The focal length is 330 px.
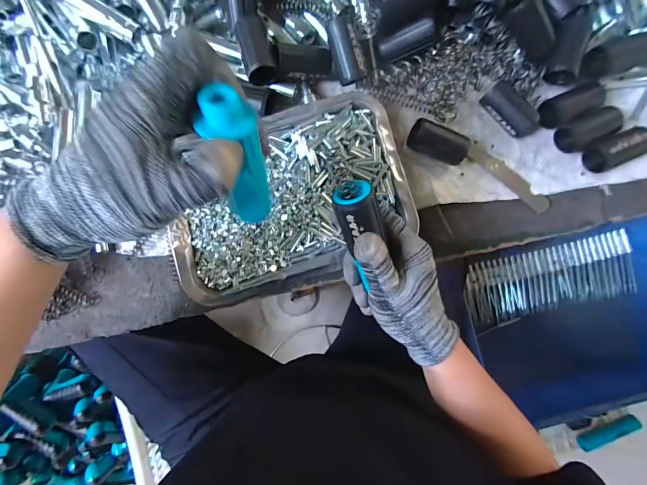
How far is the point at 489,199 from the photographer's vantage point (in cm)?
39.2

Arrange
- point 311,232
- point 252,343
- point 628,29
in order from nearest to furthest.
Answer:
point 311,232, point 628,29, point 252,343

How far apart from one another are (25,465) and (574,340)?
3.656ft

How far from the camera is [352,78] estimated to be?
362 millimetres

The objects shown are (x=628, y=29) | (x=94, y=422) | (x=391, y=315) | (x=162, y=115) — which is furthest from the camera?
(x=94, y=422)

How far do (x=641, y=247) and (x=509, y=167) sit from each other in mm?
426

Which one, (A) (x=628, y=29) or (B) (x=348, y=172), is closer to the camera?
(B) (x=348, y=172)

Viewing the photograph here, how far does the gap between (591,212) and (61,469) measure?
108.2 cm

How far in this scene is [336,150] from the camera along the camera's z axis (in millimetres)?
364

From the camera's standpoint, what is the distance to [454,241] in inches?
15.08

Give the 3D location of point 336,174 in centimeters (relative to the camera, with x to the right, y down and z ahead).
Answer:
(1.4, -7.4, 36.2)

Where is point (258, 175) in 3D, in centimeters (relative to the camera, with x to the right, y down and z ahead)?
(-4.0, -4.1, 20.6)

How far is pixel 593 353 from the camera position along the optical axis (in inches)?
24.90

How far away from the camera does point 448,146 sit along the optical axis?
1.192ft

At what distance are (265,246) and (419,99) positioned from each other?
24.6 centimetres

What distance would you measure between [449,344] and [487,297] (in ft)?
1.418

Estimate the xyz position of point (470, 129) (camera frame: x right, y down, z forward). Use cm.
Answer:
(17.6, -13.5, 40.0)

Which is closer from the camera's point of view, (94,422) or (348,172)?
(348,172)

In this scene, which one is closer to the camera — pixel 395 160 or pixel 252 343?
pixel 395 160

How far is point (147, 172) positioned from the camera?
0.162m

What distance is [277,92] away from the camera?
14.83 inches

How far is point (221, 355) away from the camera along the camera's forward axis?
0.491 m

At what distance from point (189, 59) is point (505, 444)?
1.270ft
